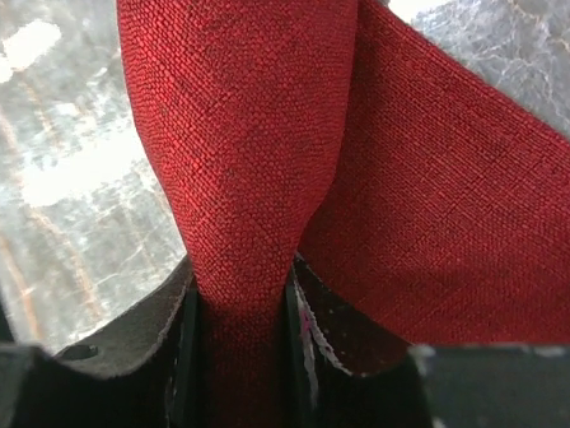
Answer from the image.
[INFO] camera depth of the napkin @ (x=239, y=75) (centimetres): 10.0
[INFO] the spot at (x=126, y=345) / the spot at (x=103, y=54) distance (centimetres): 12.8
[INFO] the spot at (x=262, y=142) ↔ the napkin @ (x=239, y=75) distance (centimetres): 1.4
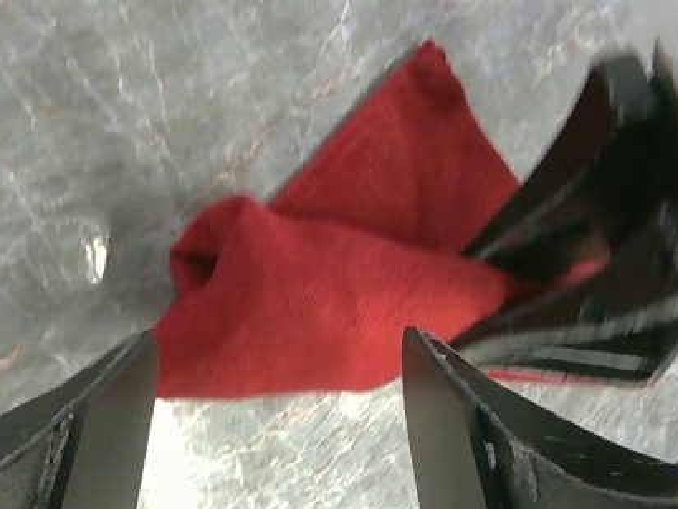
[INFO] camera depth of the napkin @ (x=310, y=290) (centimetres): 18.1
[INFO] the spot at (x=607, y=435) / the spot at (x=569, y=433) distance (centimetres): 30.3
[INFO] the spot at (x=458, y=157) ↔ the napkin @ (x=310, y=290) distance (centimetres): 11.9
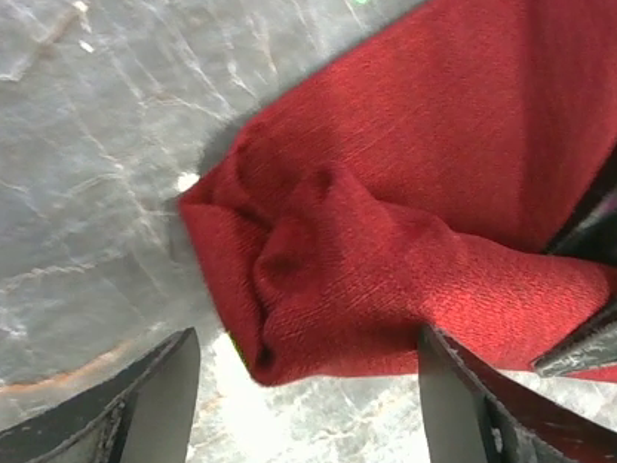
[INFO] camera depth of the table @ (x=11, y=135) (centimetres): 14.5
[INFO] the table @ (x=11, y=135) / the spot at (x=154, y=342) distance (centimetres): 6.6
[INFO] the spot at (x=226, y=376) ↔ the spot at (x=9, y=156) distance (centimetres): 8.7
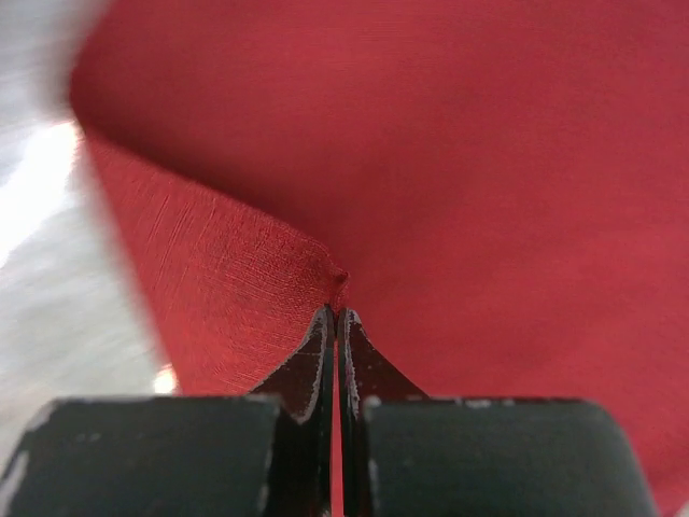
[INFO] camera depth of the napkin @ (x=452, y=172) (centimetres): 20.2
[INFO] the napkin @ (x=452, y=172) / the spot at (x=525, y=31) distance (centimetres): 7.0
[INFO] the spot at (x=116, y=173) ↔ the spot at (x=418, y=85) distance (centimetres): 13.2
